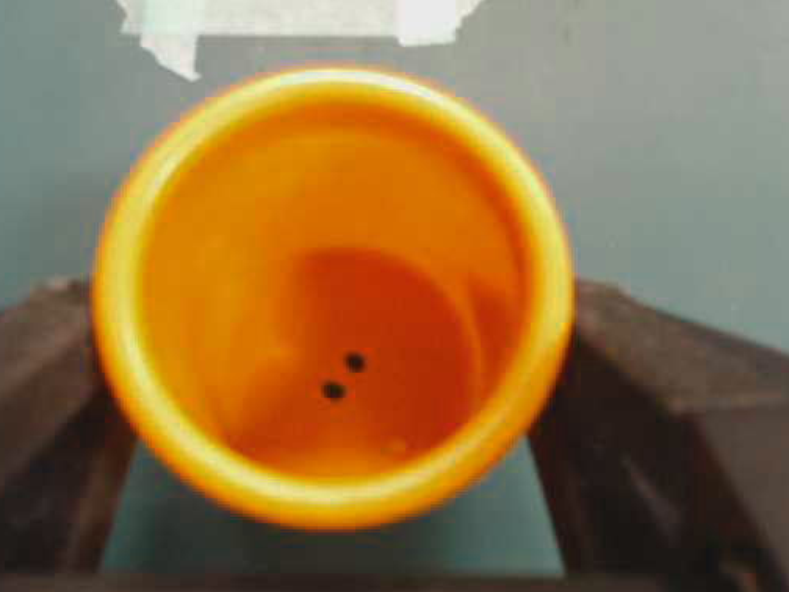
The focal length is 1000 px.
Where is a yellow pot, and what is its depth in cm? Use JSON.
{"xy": [324, 360], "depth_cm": 15.8}
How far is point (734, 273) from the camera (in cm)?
16.6
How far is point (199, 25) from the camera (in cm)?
19.2
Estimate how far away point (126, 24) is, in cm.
19.4
